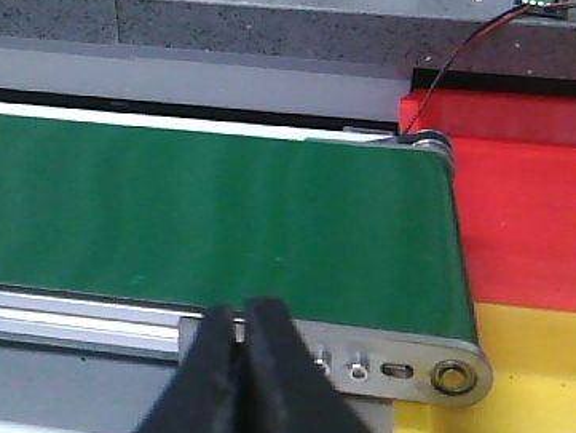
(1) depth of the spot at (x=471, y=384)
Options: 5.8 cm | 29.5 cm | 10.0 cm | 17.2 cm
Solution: 29.5 cm
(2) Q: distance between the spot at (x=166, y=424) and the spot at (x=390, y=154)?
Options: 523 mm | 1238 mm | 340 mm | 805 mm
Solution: 340 mm
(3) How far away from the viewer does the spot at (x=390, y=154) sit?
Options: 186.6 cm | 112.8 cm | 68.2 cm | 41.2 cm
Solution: 41.2 cm
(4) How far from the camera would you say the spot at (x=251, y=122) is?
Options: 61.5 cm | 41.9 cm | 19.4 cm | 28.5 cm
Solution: 61.5 cm
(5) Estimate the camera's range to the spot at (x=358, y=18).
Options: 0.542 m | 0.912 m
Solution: 0.542 m
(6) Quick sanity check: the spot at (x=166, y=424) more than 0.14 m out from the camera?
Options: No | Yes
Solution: No
